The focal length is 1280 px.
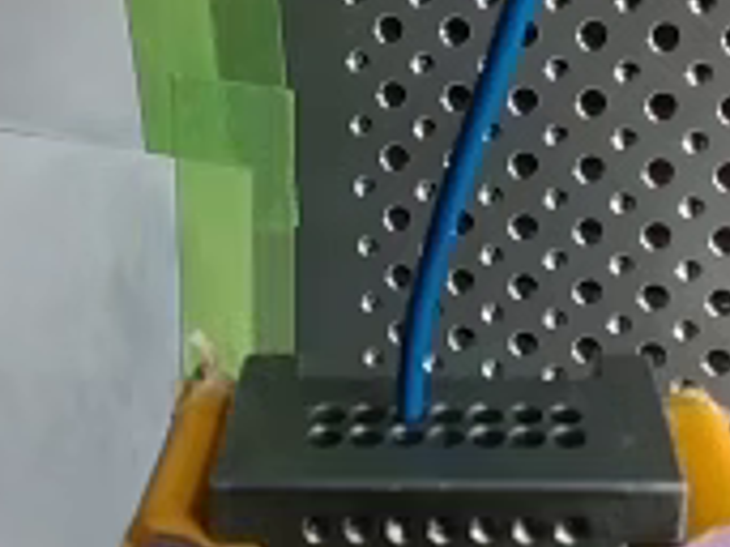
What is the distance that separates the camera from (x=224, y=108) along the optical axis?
0.403 meters

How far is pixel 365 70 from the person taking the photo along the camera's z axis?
38.4cm

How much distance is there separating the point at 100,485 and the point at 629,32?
264 mm

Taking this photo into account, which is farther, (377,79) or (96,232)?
(96,232)

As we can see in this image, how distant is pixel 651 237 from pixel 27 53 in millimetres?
206

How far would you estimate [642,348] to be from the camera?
1.312 ft

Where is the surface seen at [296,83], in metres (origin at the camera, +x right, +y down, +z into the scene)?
(-0.021, -0.058, 0.392)

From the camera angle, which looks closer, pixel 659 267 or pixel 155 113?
pixel 659 267

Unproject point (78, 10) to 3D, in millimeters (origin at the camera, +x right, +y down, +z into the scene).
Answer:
(-89, -82, 405)

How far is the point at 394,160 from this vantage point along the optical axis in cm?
39.8

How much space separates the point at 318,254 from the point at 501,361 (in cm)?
6.9

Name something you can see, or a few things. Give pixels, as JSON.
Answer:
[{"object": "blue cable", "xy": [505, 70]}, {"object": "black connector", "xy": [450, 433]}]

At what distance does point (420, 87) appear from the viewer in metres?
0.381

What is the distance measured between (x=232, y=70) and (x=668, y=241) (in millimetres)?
143

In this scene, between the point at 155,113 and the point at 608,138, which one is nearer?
the point at 608,138

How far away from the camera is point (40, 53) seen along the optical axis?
1.365 ft

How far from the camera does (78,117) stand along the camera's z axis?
42.2cm

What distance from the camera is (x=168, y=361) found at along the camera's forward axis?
1.485 ft
